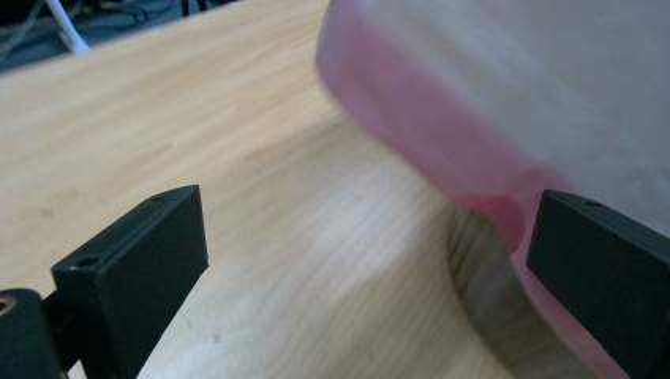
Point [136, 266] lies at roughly 6.2 centimeters from the camera.
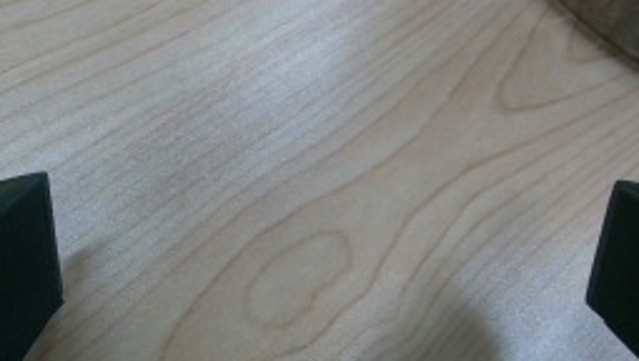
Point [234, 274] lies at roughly 10.3 centimeters from the camera.
